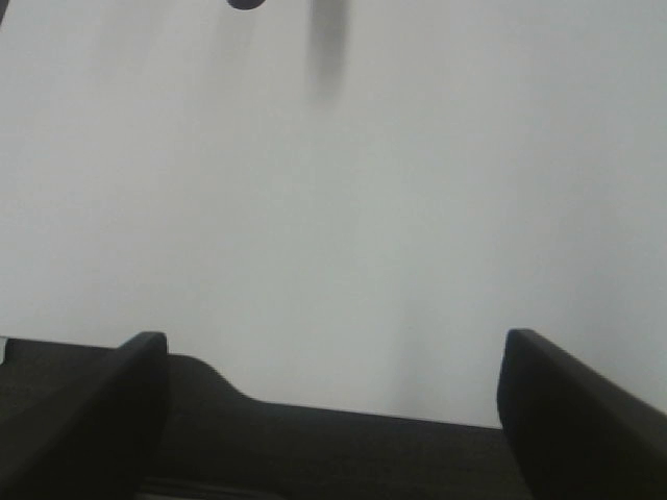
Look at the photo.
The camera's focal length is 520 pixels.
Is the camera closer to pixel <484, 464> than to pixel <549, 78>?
Yes
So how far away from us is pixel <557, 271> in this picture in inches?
14.8
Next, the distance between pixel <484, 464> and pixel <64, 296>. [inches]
12.4
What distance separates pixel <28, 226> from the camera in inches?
15.9
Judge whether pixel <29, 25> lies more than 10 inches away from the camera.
Yes
